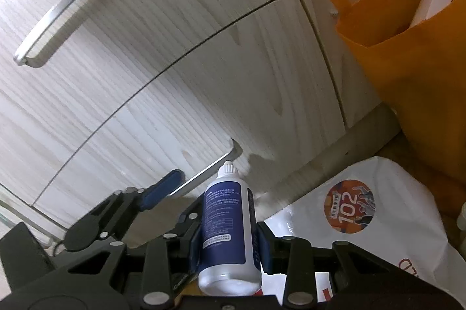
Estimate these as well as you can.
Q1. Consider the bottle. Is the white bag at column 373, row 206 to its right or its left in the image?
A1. right

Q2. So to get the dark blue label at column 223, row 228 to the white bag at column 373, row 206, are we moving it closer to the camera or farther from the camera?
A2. farther

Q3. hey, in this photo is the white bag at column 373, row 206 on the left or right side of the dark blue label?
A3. right

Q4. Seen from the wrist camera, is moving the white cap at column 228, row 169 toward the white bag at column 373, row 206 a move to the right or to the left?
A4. right

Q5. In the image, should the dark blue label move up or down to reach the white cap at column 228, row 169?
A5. up

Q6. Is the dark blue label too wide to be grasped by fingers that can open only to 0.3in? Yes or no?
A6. yes

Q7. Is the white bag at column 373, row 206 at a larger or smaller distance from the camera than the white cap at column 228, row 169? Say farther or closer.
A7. farther

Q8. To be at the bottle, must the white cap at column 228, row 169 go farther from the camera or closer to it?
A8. closer

